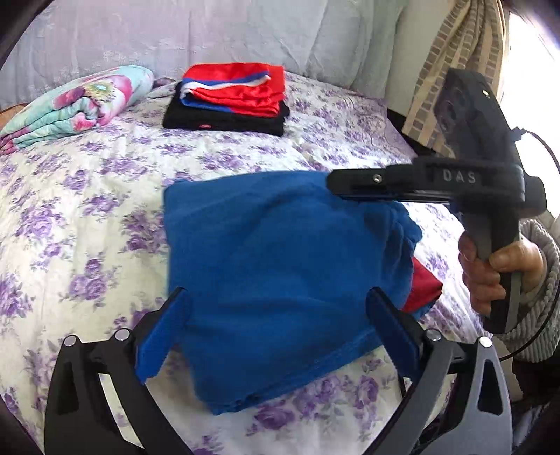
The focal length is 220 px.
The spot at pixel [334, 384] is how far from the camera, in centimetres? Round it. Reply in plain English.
Roughly 10cm from the viewpoint.

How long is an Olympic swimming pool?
An Olympic swimming pool is 50 metres long.

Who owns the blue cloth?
Can't tell from the photo.

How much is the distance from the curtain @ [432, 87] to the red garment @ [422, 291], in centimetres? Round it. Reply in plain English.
I get 82cm.

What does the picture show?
A hand-held gripper with blue-padded jaws is over a folded blue cloth on a bed with a purple floral cover.

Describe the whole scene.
A blue cloth lies on a white bedspread with purple flowers, between the blue-padded jaws of a black gripper. Farther back are a stack of folded red and black cloths and a colorful patterned cloth on the left. On the right, a person's hand holds the handle of another black device, with a patterned curtain behind.

